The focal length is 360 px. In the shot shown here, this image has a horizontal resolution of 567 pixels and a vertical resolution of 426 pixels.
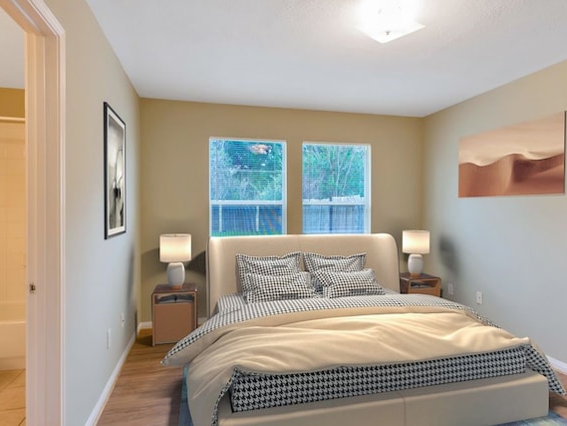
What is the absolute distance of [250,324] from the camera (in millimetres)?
2196

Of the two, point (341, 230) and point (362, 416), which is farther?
point (341, 230)

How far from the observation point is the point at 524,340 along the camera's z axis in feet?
6.83

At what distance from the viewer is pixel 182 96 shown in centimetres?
372

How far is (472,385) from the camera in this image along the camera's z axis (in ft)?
6.32

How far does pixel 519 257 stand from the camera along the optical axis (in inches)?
126

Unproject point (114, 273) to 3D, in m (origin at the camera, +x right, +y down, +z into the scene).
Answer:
(-1.28, 0.46, 2.70)

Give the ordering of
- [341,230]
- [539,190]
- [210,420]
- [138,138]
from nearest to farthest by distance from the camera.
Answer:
1. [210,420]
2. [539,190]
3. [138,138]
4. [341,230]

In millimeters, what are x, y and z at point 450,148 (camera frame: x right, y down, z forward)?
(1895, -733, 4043)

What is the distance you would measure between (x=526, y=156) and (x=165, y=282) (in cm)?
370

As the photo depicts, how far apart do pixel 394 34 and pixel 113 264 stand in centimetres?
249

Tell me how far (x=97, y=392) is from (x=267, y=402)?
4.05 feet

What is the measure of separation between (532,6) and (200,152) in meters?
3.05

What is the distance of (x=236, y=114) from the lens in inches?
158

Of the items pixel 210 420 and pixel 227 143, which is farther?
pixel 227 143

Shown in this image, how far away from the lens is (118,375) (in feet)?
9.01

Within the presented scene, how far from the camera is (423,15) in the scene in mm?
2166

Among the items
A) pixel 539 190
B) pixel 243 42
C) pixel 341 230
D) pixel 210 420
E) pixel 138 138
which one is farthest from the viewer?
pixel 341 230

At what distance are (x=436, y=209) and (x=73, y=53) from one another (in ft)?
12.8

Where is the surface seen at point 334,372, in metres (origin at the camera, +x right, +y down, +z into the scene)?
(0.25, 0.79, 1.78)

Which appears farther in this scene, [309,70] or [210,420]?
[309,70]

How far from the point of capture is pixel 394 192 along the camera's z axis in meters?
4.47

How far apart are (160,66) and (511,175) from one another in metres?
3.23
